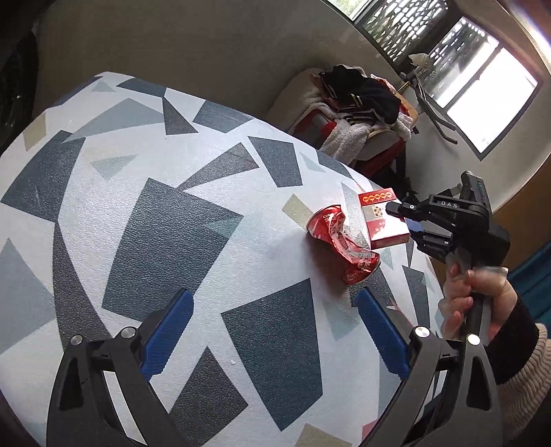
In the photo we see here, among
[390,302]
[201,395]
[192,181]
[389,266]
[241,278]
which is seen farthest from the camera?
[389,266]

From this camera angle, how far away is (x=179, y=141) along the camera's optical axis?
258 mm

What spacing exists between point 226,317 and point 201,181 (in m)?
0.16

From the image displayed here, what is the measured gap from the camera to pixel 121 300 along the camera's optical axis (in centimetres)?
12.9

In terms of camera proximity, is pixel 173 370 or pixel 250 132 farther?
pixel 250 132

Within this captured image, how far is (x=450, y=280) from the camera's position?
0.20 m

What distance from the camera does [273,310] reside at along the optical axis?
19.5 cm

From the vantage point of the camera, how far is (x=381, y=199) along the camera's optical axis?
0.28 m

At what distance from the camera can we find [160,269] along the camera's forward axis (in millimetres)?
162

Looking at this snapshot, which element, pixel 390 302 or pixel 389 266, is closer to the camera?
pixel 390 302

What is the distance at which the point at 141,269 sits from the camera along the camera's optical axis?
0.500ft

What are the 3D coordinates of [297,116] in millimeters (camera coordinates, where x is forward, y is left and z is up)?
(948, -118, 559)

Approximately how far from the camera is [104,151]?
18.4 cm

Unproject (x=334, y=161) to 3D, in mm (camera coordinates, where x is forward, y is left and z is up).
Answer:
(480, -146, 162)

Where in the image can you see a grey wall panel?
[172, 51]

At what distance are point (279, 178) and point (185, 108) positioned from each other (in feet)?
0.71

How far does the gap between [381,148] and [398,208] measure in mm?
888

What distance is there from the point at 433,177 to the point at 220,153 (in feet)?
5.05

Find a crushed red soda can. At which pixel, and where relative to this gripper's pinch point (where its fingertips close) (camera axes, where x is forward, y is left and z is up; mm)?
(343, 248), offset (94, -76, 14)
